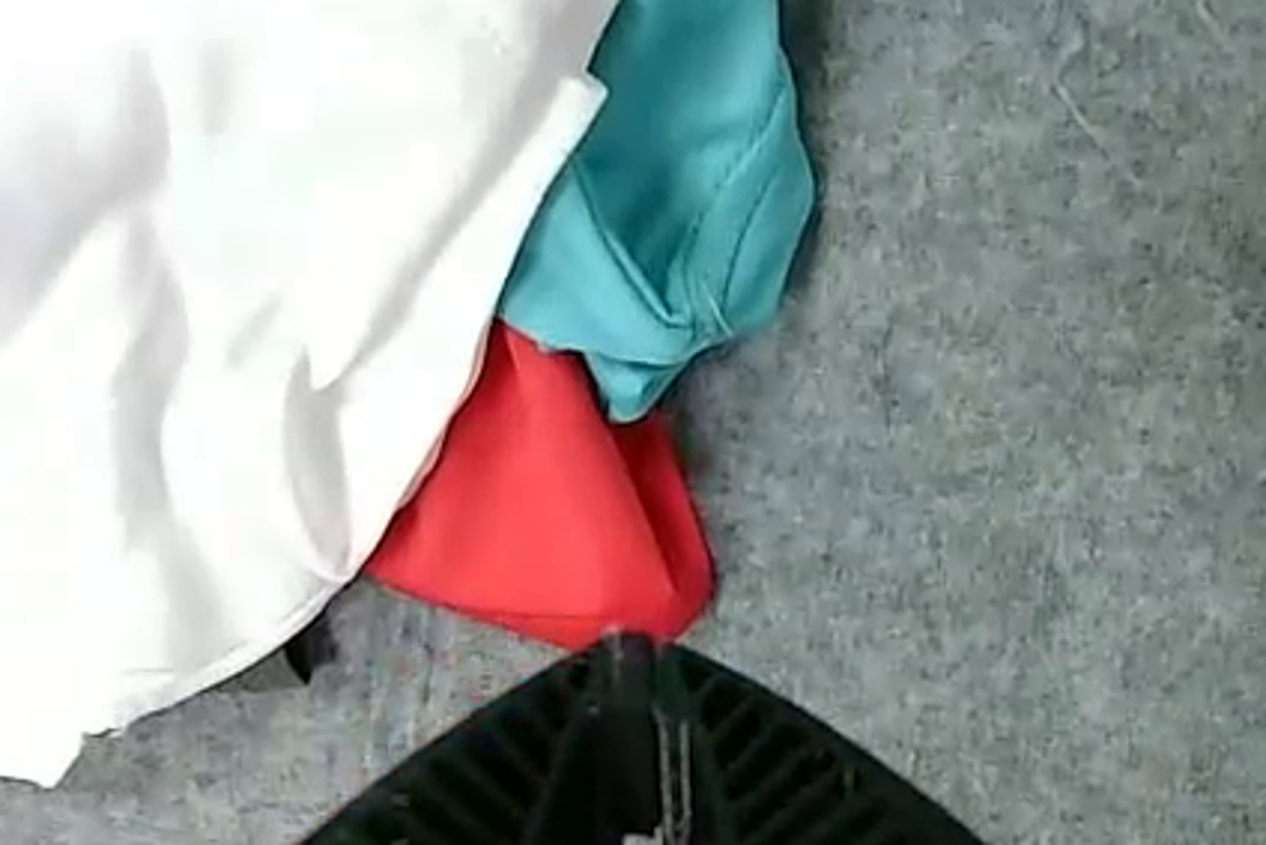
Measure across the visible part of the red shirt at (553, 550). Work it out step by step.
True size ≈ 4.5 cm
Edge pixels: (510, 631), (622, 424)
Size in pixels = √((622 − 510)² + (631 − 424)²) = 235 px
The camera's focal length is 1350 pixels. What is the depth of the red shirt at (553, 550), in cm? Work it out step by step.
Distance from the camera = focal length × true size / size in pixels = 1350 × 4.5 / 235 = 25.9 cm
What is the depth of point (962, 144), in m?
0.26
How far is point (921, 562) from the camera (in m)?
0.27
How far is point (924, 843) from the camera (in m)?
0.10
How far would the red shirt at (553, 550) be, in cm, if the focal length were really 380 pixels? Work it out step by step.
Distance from the camera = focal length × true size / size in pixels = 380 × 4.5 / 235 = 7.3 cm
